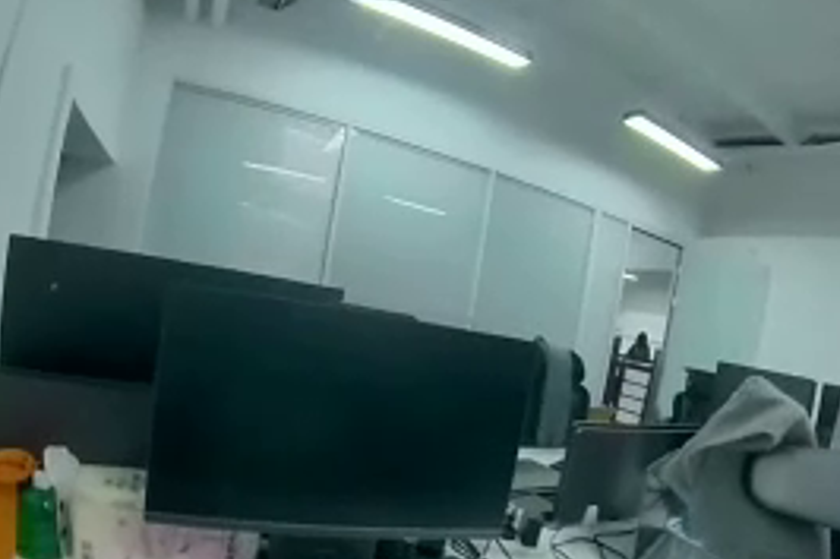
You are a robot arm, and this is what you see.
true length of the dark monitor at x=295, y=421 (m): 0.52
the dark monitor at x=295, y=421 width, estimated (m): 0.31
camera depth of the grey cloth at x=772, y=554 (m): 0.14
